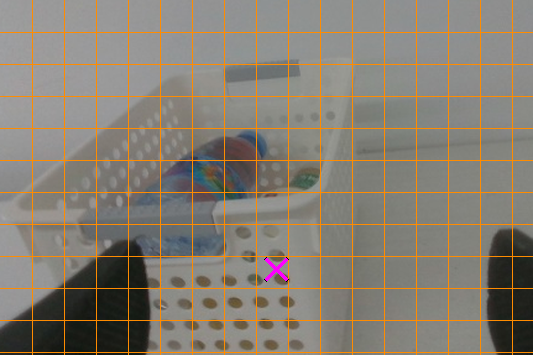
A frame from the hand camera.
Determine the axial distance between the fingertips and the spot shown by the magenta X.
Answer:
0.145m.
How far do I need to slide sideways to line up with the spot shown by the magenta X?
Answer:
0.016m to the left.
